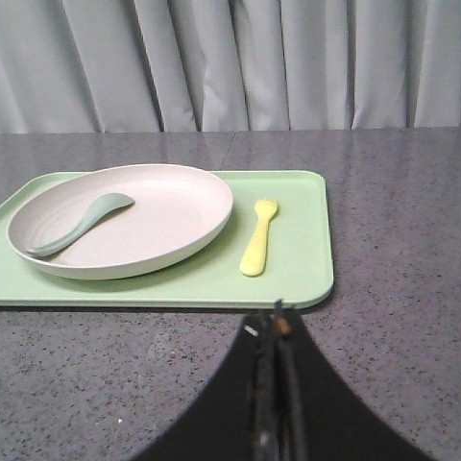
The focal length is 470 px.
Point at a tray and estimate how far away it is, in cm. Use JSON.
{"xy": [206, 280], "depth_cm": 42.1}
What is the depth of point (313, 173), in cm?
59.3
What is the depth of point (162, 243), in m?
0.477
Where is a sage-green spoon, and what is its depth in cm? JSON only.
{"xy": [109, 202], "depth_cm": 52.9}
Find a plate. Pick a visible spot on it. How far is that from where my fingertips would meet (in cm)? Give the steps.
Where the fingertips would meet: pixel (275, 349), depth ≈ 11.7 cm
Plate: pixel (181, 208), depth ≈ 53.7 cm
Ahead = object depth - fingertip depth = 53.7 - 11.7 = 42.0 cm
Right of the fingertips ≈ -9.5 cm
Down from the fingertips ≈ -4.4 cm
Distance = √(ahead² + right² + down²) = √(42.0² + (-9.5)² + (-4.4)²) = 43.3 cm
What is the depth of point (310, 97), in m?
0.763
